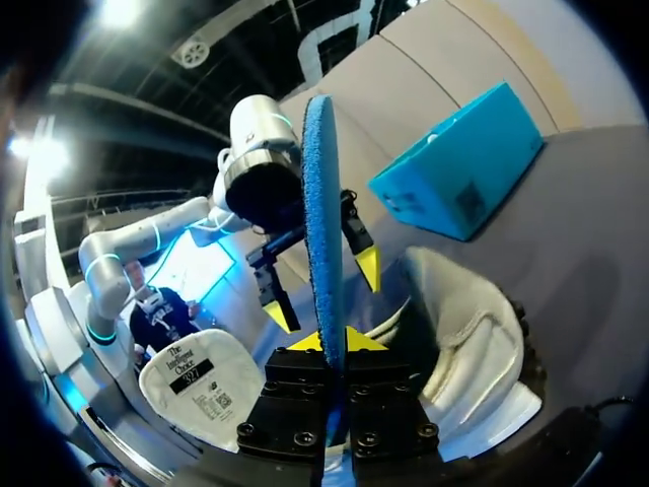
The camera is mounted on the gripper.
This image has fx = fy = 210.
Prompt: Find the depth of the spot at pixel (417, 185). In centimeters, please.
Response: Around 28.0 cm.

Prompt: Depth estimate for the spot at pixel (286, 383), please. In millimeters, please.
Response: Around 70 mm.

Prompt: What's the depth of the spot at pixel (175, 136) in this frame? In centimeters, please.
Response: Around 302.4 cm.

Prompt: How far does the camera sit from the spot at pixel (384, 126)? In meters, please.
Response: Around 1.544 m.

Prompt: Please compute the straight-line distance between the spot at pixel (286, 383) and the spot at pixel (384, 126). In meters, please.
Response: Around 1.870 m.

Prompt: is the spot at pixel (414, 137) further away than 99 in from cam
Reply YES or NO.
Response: NO.

